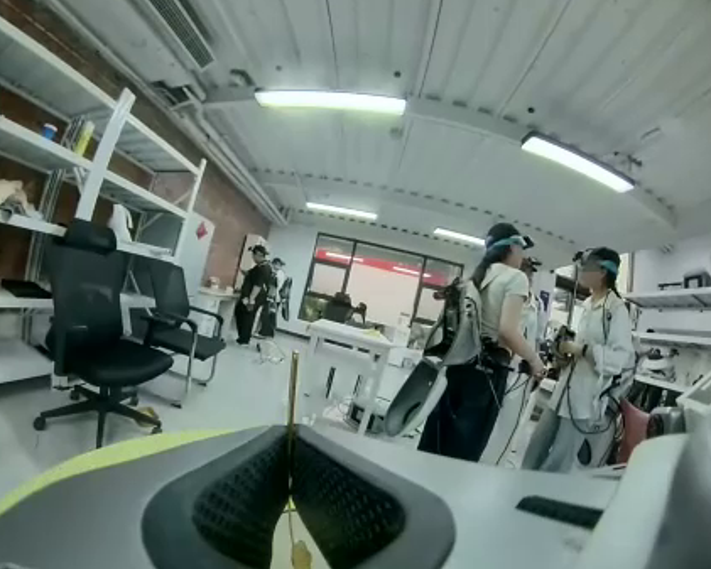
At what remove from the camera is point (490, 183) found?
11.395 ft

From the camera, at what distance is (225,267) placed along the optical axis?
435.8 centimetres

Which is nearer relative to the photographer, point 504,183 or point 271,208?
point 504,183

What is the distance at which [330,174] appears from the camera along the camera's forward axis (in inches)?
165.56

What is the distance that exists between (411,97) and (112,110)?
246.4 cm

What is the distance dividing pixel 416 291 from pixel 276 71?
423.3cm

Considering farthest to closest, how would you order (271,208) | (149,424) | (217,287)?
(271,208)
(217,287)
(149,424)

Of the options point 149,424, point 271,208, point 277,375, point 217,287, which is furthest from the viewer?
point 271,208

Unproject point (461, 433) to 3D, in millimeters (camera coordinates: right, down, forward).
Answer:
(574, 737, 1203)

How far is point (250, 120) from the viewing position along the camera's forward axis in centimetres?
285.7

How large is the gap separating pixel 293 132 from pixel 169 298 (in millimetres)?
2668

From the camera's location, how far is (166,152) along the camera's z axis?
1.65m

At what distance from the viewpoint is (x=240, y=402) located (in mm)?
1909

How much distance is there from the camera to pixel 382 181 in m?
4.14

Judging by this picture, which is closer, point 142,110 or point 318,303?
point 142,110

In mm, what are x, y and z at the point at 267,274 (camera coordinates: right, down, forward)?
(-1323, -167, 3744)

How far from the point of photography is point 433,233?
499.0 cm

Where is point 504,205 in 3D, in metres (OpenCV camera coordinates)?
(2.387, -1.250, 3.958)

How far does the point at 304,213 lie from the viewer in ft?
16.95

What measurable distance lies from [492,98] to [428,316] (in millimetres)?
3859

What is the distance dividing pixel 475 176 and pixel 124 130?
3.95 meters

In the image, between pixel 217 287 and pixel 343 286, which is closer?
pixel 217 287

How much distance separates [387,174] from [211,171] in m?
2.66
